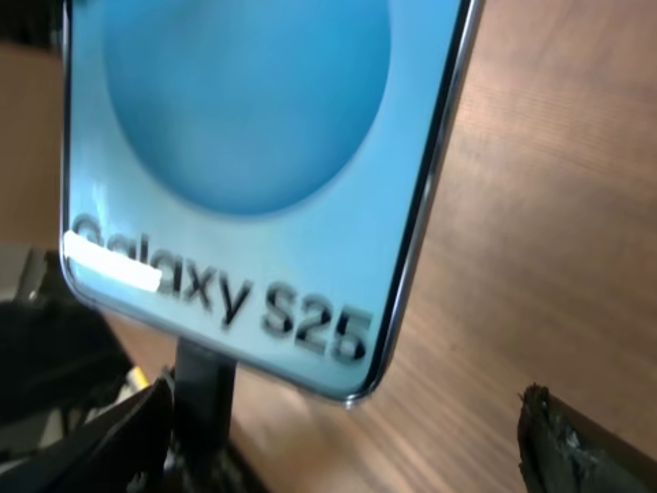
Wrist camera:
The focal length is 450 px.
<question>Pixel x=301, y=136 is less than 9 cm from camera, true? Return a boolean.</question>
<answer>true</answer>
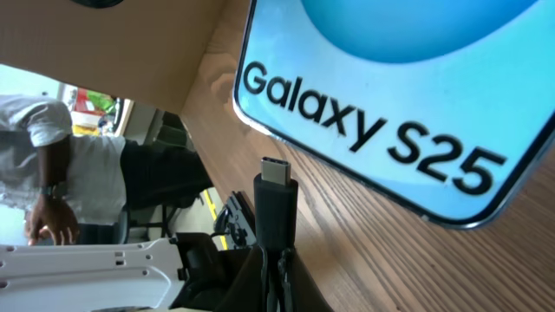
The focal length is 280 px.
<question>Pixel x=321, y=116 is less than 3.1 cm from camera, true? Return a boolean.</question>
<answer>false</answer>
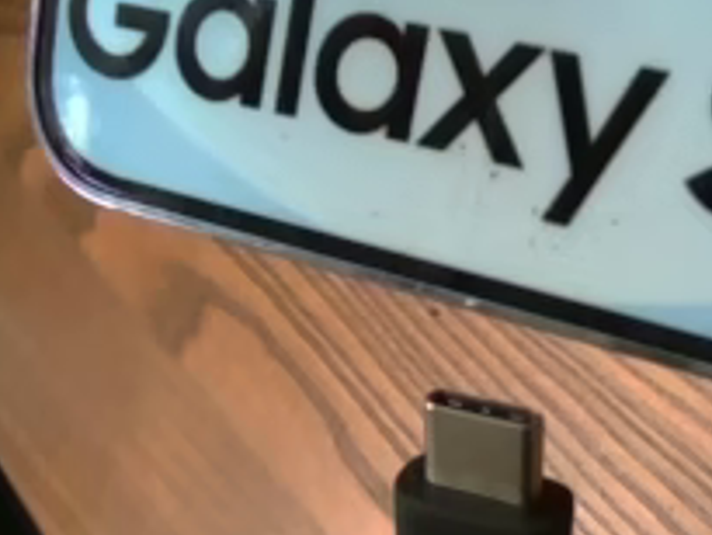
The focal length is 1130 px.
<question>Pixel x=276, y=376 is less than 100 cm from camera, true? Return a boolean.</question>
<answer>true</answer>
